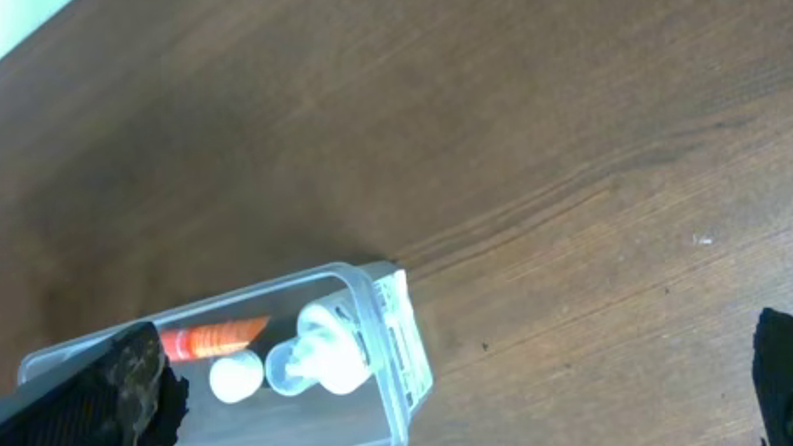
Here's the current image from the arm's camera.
Q: By how much, and which way, is the container @ column 319, row 425 off to the side of the gripper?
(A) right: 10 cm (B) left: 10 cm
A: (B) left: 10 cm
Q: What's the approach distance from the fingertips to the orange tube @ column 217, row 340?
(A) 86 cm (B) 29 cm (C) 50 cm
A: (B) 29 cm
Q: From what the wrist cam shows, up or down to be dead-on the container @ column 319, row 425?
(A) down (B) up
A: (A) down
Q: How far do the fingertips need to slide left or right to match up with the orange tube @ column 217, row 340?
(A) right: 18 cm (B) left: 18 cm
A: (B) left: 18 cm
Q: Where along the depth axis is the container @ column 319, row 425, counting from the camera?
(A) 24 cm (B) 68 cm (C) 34 cm (D) 48 cm
A: (D) 48 cm
